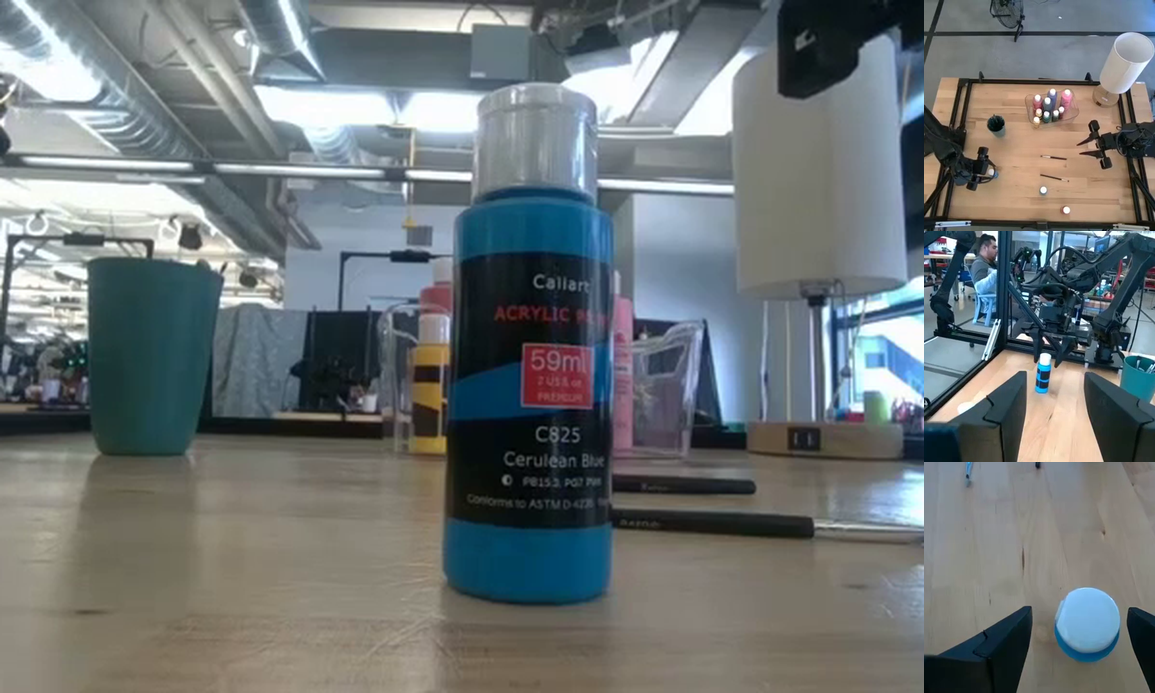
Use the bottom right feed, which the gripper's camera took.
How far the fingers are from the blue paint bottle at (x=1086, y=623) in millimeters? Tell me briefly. About 23 millimetres straight-line.
